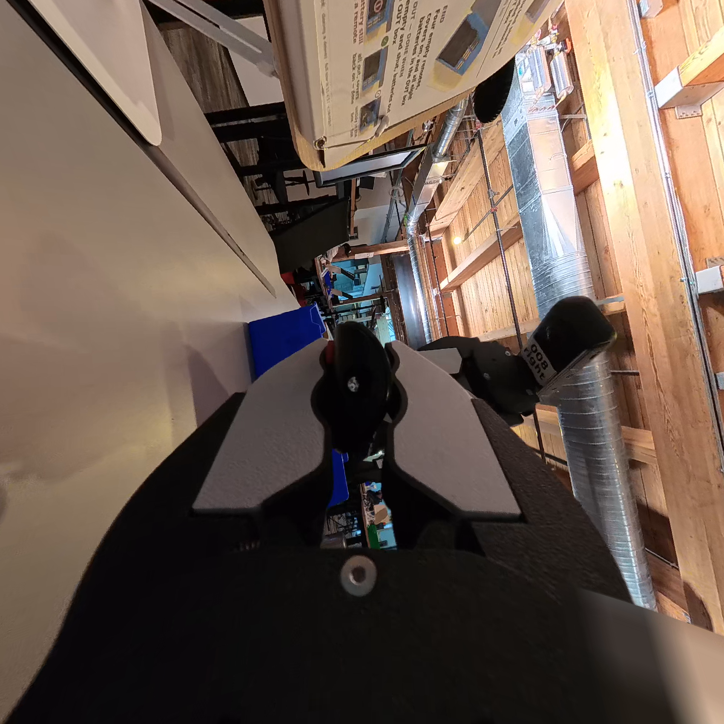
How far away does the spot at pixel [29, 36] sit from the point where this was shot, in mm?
About 152 mm from the camera.
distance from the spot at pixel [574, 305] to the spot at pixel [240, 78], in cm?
My estimate is 617 cm.
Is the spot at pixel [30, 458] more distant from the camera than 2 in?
yes
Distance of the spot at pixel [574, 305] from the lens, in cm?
About 22 cm.
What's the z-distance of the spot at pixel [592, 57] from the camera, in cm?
Maybe 210 cm.
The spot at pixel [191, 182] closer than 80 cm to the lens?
yes
